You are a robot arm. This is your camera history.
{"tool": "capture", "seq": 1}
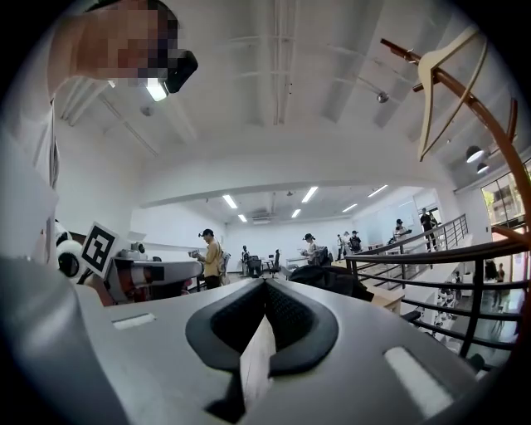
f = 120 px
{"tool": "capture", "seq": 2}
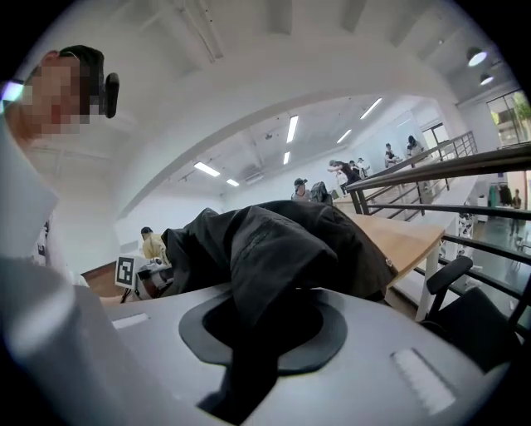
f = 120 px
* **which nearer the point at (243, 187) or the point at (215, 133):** The point at (215, 133).
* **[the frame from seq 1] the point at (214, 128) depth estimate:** 2.1 meters.
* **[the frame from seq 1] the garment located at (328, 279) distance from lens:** 0.4 meters.
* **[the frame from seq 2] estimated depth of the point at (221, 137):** 1.4 meters.
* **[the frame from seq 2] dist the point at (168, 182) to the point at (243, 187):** 3.2 meters.
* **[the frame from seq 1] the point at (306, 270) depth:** 0.5 meters.
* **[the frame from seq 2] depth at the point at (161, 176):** 1.4 meters.
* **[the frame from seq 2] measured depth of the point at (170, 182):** 3.4 meters.
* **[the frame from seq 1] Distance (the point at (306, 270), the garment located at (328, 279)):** 0.1 meters.
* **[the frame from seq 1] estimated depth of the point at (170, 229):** 3.0 meters.
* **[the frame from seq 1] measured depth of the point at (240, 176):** 1.9 meters.
